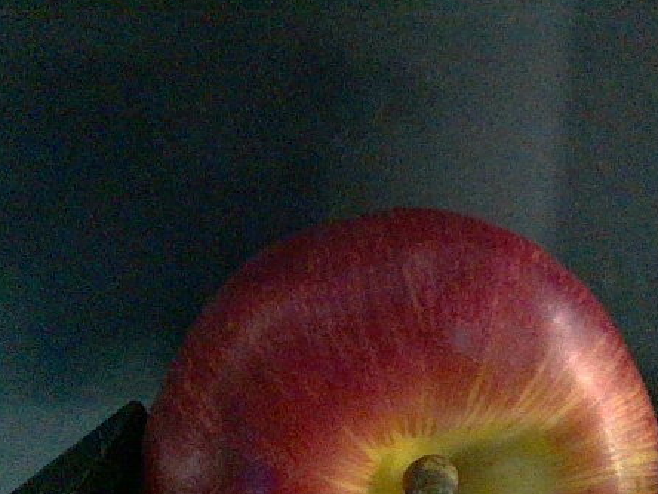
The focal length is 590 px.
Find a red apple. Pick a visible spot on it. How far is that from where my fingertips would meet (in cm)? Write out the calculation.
Where the fingertips would meet: at (389, 427), depth ~ 10.0 cm
Red apple: at (402, 444), depth ~ 7.2 cm
Forward = object depth - fingertip depth = 7.2 - 10.0 = -2.8 cm
Right of the fingertips ~ -0.1 cm
Down from the fingertips ~ -0.4 cm
Total distance = sqrt(forward**2 + right**2 + down**2) = sqrt((-2.8)**2 + (-0.1)**2 + (-0.4)**2) = 2.8 cm
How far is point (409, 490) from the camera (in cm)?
7.3
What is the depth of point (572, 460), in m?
0.075
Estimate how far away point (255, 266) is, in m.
0.082
